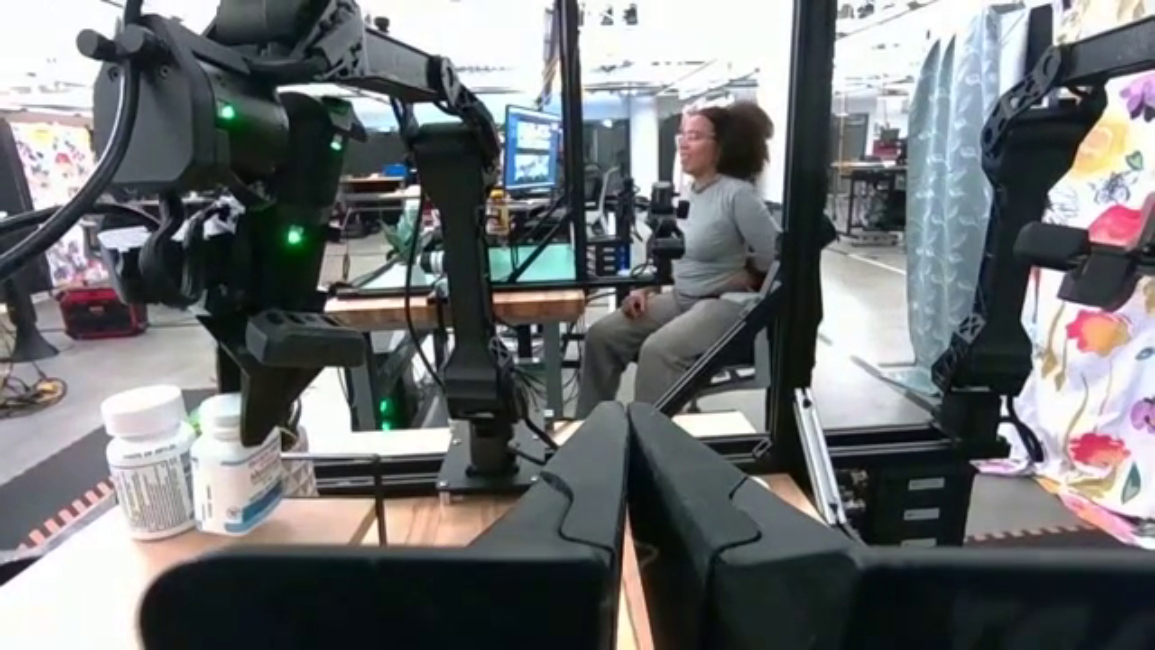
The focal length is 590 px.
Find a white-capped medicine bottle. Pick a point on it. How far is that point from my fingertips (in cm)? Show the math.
Where the fingertips would meet: at (636, 433), depth ≈ 11.0 cm
White-capped medicine bottle: at (141, 412), depth ≈ 36.8 cm
Forward = object depth - fingertip depth = 36.8 - 11.0 = 25.8 cm
Right of the fingertips ≈ -29.0 cm
Down from the fingertips ≈ 3.3 cm
Straight-line distance = sqrt(forward^2 + right^2 + down^2) = sqrt(25.8^2 + (-29.0)^2 + 3.3^2) = 39.0 cm
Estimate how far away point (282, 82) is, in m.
0.309
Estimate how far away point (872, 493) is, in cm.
73.9
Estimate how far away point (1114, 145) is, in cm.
214.9
